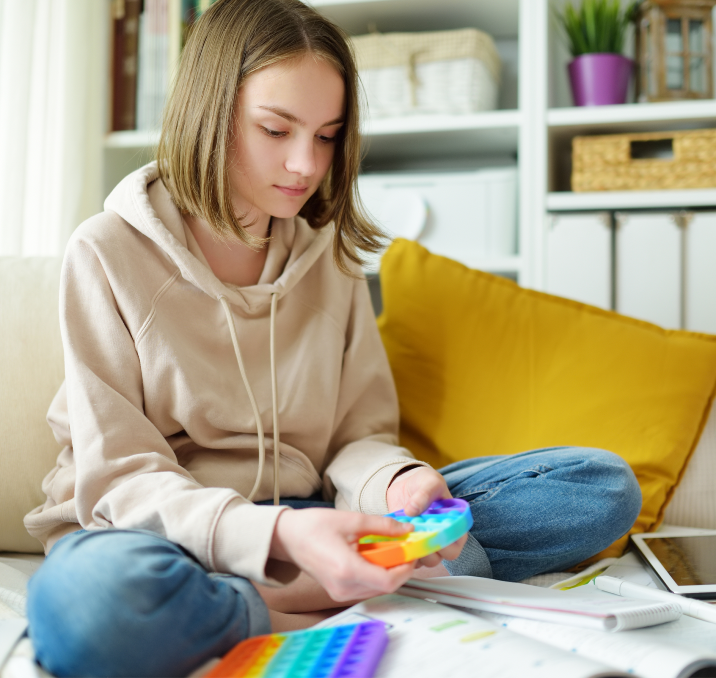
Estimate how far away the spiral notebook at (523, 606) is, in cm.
60.6
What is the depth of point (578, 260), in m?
1.36
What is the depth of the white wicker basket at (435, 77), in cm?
140.8
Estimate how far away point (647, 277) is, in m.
1.33
